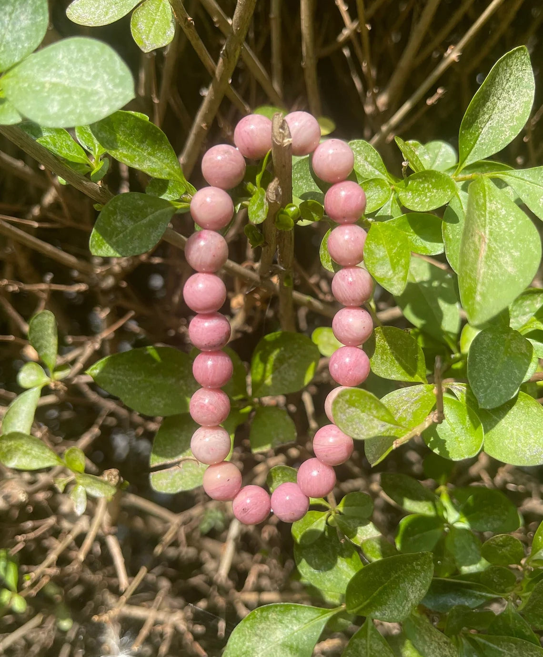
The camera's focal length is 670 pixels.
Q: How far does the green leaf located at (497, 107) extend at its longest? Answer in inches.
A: 1.0 in
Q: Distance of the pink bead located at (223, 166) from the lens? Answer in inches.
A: 4.8 in
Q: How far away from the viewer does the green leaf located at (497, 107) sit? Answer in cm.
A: 12.6 cm
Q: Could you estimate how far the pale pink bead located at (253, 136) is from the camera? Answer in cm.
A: 12.1 cm
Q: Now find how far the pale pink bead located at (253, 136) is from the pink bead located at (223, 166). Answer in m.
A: 0.008 m
